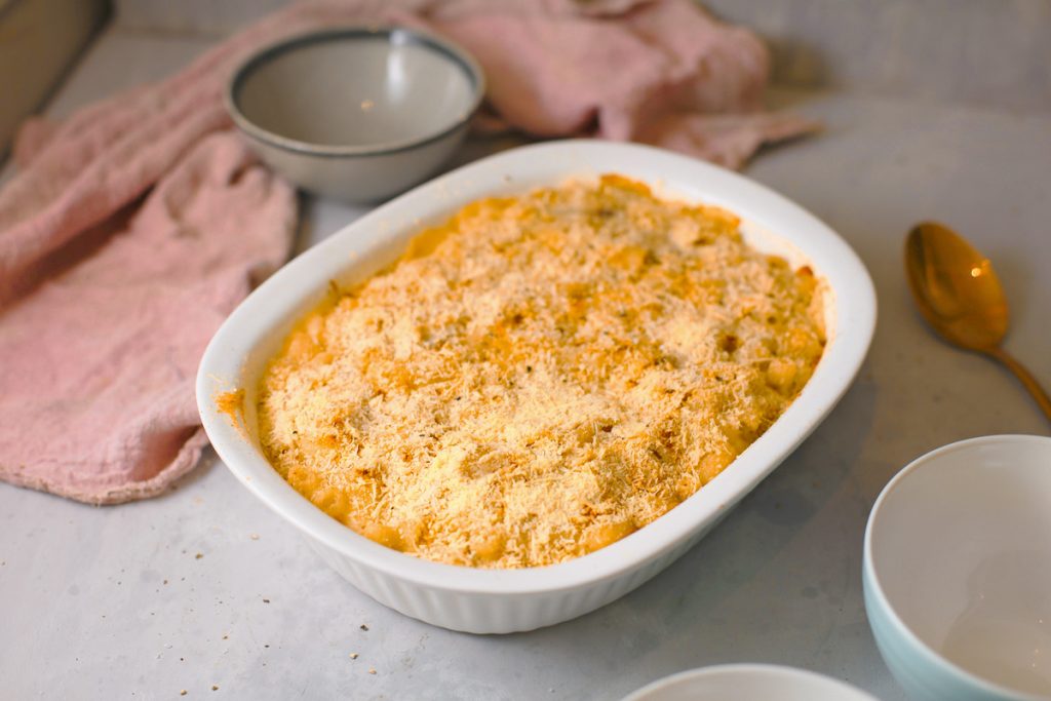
### How long would the small white bowl located at (356, 107) be if I held it up to a ruler?
[A] 10.7 inches [B] 21.3 inches [C] 5.4 inches [D] 2.7 inches
C

